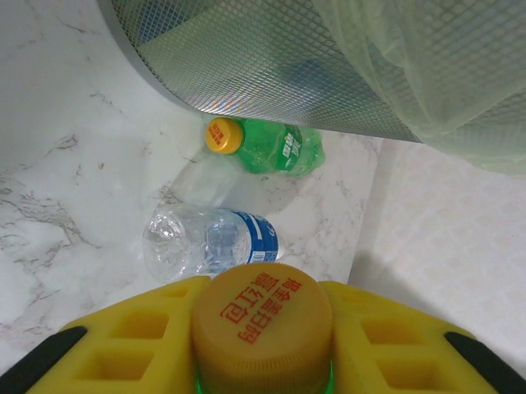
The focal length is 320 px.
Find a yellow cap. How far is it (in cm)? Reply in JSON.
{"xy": [261, 318], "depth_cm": 7.0}
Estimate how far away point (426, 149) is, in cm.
74.9
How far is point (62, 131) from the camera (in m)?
0.20
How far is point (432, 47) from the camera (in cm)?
10.2
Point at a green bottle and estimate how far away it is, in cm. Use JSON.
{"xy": [267, 147], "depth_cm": 29.8}
